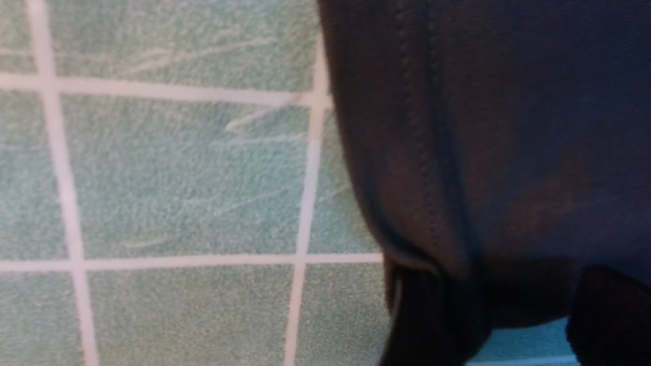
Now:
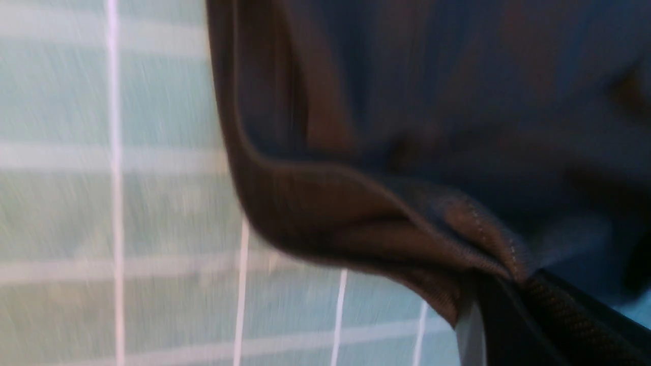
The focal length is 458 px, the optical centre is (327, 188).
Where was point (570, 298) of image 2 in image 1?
on the gripper
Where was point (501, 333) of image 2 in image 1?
on the gripper
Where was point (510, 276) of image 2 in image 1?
on the gripper
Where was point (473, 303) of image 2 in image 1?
on the gripper
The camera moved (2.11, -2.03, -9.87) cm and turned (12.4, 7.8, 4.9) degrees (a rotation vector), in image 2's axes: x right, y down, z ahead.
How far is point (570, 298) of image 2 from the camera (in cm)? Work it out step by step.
In image 1: it moves with the camera, so can't triangulate
Estimated depth ≈ 9.5 cm
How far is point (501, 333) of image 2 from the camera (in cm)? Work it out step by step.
In image 1: it moves with the camera, so can't triangulate
Estimated depth ≈ 8.6 cm
